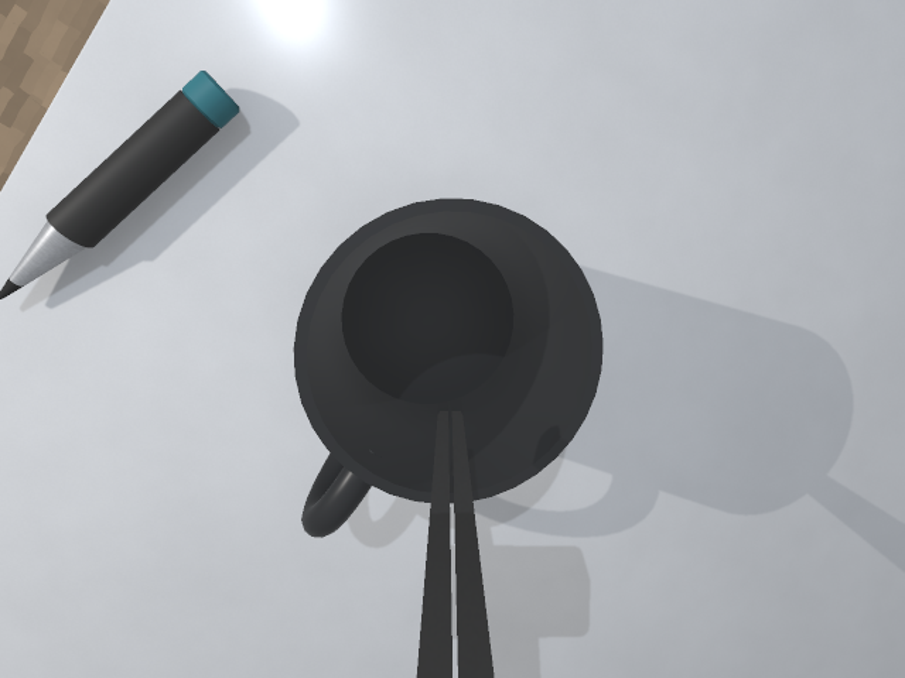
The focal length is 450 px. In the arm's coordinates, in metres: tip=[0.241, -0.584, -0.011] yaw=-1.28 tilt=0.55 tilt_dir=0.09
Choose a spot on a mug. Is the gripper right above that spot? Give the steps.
Mug: pixel (443, 353)
Going straight down, the gripper lands at: (424, 350)
Offset right in the picture: about 0.008 m
Offset up in the picture: about -0.001 m
Picture right, in the arm's axes = (cos(yaw), sin(yaw)) = (cos(-1.28), sin(-1.28)) = (0.287, -0.958)
Picture up, in the arm's axes = (-sin(yaw), cos(yaw)) = (0.958, 0.287)
Move = offset right * picture right + offset up * picture up = 0.008 * (0.287, -0.958) + (-0.001) * (0.958, 0.287) = (0.001, -0.008) m
Target = tip + move = (0.241, -0.584) + (0.001, -0.008) = (0.242, -0.592) m
Length of the move = sqrt(0.001^2 + (-0.008)^2) = 0.008 m
Lined up (within 0.02 m)? 0.008 < 0.02, so yes
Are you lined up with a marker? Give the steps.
Marker: pixel (127, 177)
Going straight down, the gripper lands at: (424, 350)
Offset right in the picture: about -0.101 m
Offset up in the picture: about 0.068 m
Picture right, in the arm's axes = (cos(yaw), sin(yaw)) = (cos(-1.28), sin(-1.28)) = (0.287, -0.958)
Picture up, in the arm's axes = (-sin(yaw), cos(yaw)) = (0.958, 0.287)
Move = offset right * picture right + offset up * picture up = -0.101 * (0.287, -0.958) + 0.068 * (0.958, 0.287) = (0.036, 0.116) m
Target = tip + move = (0.241, -0.584) + (0.036, 0.116) = (0.277, -0.468) m
Length of the move = sqrt(0.036^2 + 0.116^2) = 0.121 m
Lined up (within 0.02 m)? 0.121 >= 0.02, so no
